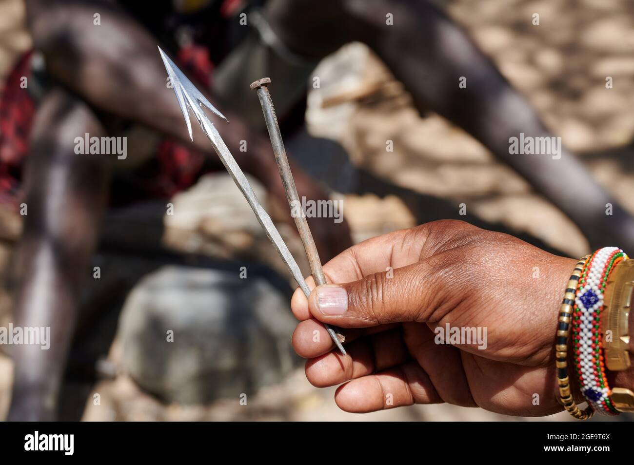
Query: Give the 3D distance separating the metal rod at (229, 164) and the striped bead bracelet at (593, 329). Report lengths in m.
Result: 0.171 metres.
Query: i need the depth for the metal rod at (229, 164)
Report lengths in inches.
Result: 13.2 inches.
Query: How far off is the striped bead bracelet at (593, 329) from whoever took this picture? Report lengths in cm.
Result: 34.1 centimetres.
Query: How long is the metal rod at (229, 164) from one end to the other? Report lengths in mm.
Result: 150 millimetres.
